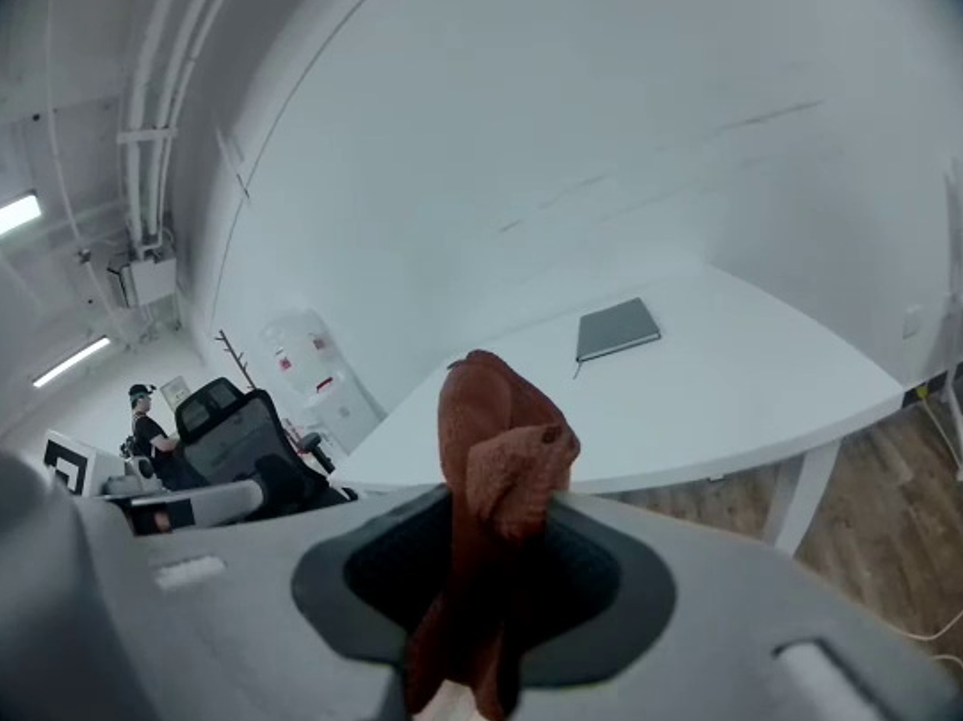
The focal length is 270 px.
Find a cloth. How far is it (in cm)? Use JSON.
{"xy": [508, 447], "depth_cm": 9.1}
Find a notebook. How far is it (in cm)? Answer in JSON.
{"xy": [620, 328], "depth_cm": 49.4}
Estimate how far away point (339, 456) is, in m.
1.378
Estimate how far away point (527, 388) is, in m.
0.119
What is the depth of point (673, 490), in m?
0.854
